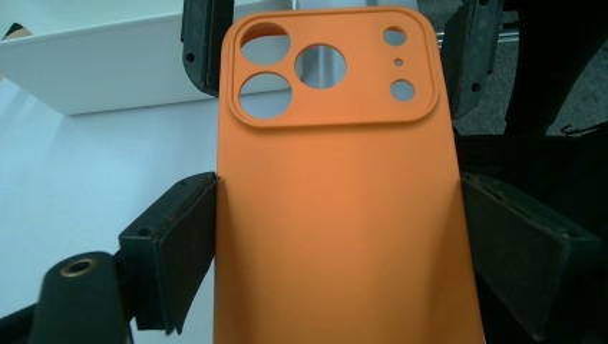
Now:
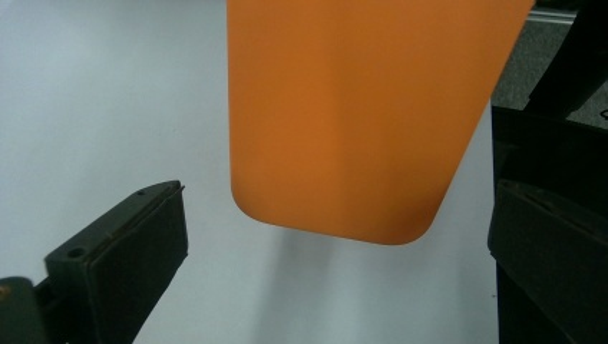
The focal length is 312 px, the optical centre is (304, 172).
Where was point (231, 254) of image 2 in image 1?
hidden
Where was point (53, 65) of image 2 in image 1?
[90, 180]
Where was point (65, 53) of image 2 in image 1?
[98, 169]
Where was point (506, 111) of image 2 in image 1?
[485, 137]
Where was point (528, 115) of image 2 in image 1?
[506, 137]
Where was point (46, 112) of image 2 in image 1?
[88, 221]
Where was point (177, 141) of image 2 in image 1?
hidden
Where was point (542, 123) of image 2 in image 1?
[521, 143]
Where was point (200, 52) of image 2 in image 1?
[203, 149]
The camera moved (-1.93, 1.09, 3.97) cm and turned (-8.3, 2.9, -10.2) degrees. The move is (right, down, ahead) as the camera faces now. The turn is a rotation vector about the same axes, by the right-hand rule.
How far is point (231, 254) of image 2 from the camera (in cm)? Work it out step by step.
Same point in image 1: hidden, so can't triangulate
Estimated depth ≈ 17.0 cm
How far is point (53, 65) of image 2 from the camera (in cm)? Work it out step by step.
Same point in image 1: (90, 180)
Lens distortion: small
Without the rotation = (90, 180) rotated by (8.3, -2.9, 10.2) degrees = (68, 93)
Disparity in y = 93 − 65 = 28 px
Pixels from centre = 93 − 172 = -79 px
Depth = (focal length × move down − pixels from centre × move ahead) ÷ disparity = (312 × 1.09 − (-79) × 3.97) ÷ 28 = (340.08 − (-313.63)) ÷ 28 = 653.71 ÷ 28 = 23.3 cm
